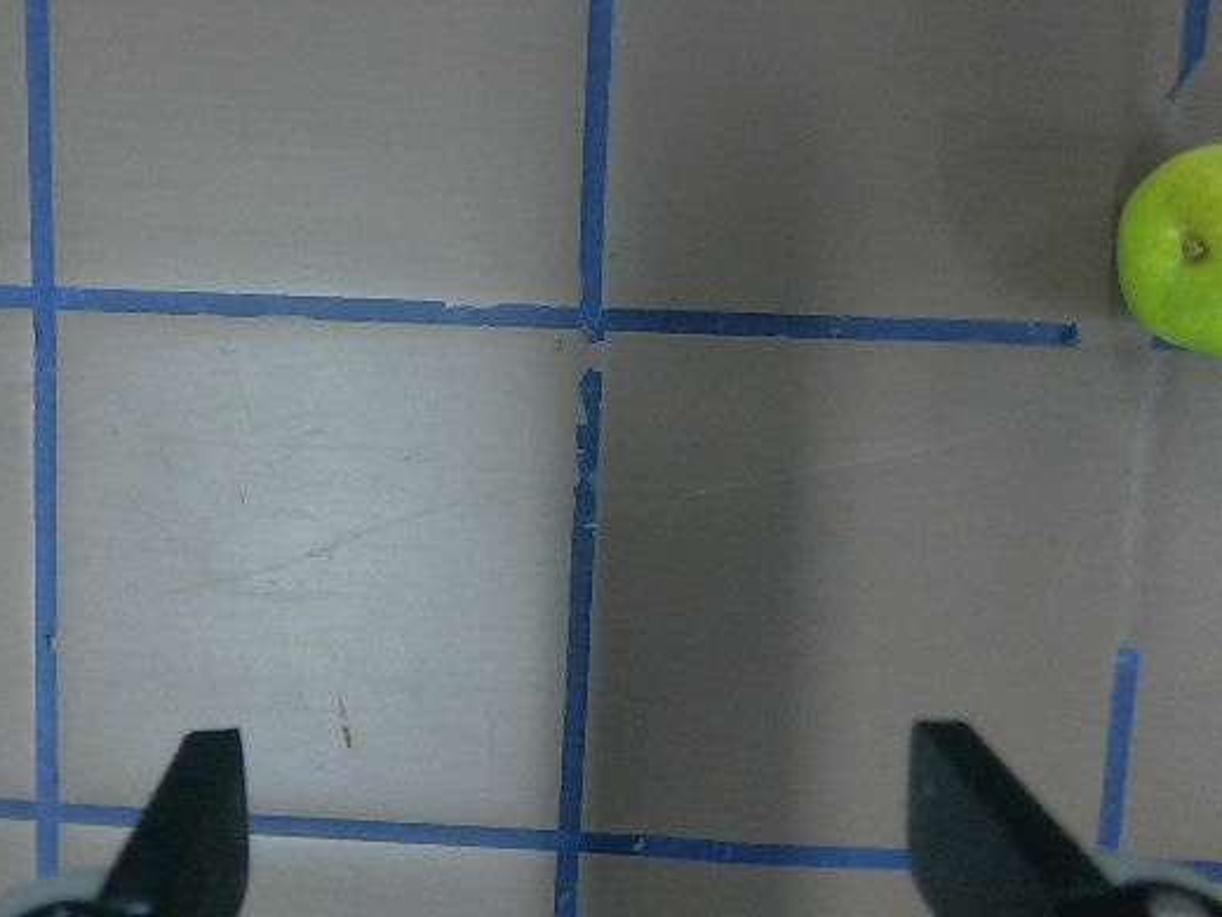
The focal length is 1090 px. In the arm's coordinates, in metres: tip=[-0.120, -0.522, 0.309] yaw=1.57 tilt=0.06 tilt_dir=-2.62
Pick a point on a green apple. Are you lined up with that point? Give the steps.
Green apple: at (1176, 217)
Spot straight below the gripper: (540, 441)
Offset right in the image ≈ 0.243 m
Offset up in the image ≈ 0.089 m
Image right, in the arm's axes = (cos(yaw), sin(yaw)) = (cos(1.57), sin(1.57)) = (0.001, 1.000)
Image up, in the arm's axes = (-sin(yaw), cos(yaw)) = (-1.000, 0.001)
Move = offset right × image right + offset up × image up = 0.243 × (0.001, 1.000) + 0.089 × (-1.000, 0.001) = (-0.089, 0.243) m
Goal = tip + move = (-0.120, -0.522) + (-0.089, 0.243) = (-0.209, -0.279) m
Distance to move = √((-0.089)² + 0.243²) = 0.259 m
Lined up (within 0.02 m)? 0.259 ≥ 0.02, so no
